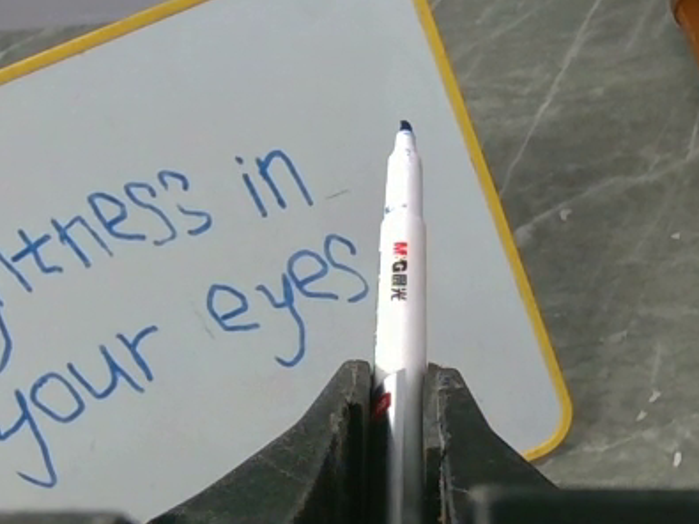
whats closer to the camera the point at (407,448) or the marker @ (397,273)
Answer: point at (407,448)
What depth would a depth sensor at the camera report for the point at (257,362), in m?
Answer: 0.393
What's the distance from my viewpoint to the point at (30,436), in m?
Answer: 0.404
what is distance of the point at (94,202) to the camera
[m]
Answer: 0.377
